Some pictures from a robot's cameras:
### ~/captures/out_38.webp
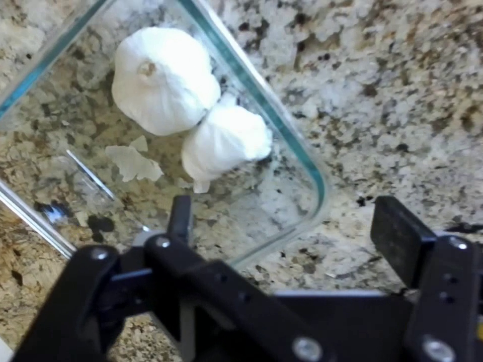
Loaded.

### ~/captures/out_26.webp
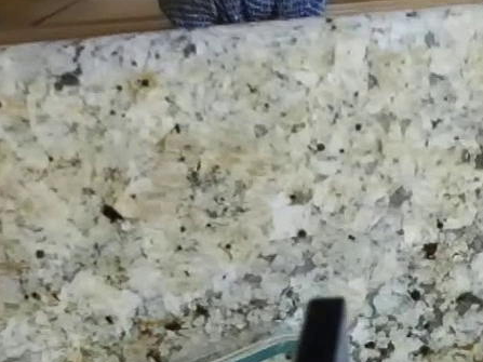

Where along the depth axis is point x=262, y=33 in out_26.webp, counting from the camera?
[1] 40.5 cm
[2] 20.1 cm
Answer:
[1]
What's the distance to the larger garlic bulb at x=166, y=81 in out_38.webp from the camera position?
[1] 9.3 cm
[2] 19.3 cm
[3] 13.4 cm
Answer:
[2]
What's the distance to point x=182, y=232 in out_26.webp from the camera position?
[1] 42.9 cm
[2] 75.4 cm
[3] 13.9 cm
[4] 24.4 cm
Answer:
[1]
